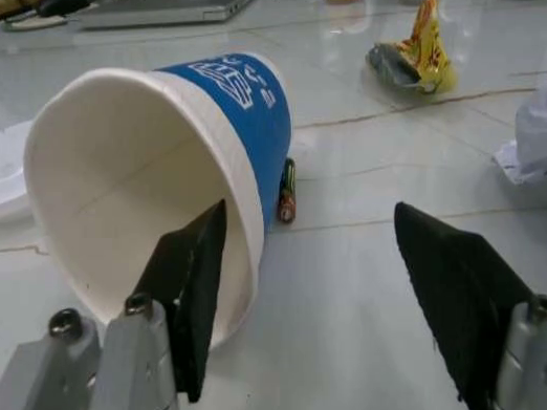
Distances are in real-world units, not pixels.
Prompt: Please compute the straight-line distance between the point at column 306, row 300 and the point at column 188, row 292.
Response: 7.9 cm.

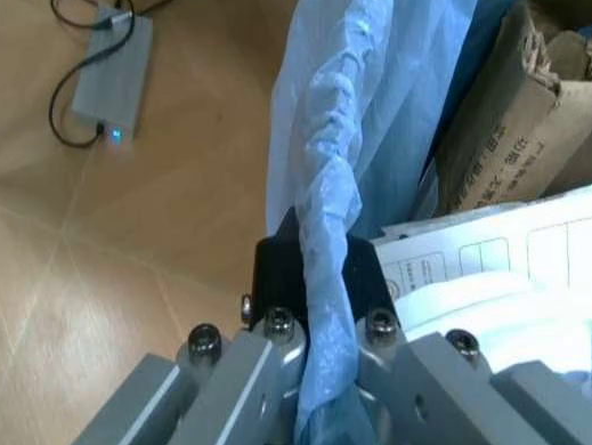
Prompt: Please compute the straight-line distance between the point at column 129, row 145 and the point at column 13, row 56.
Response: 30.3 cm.

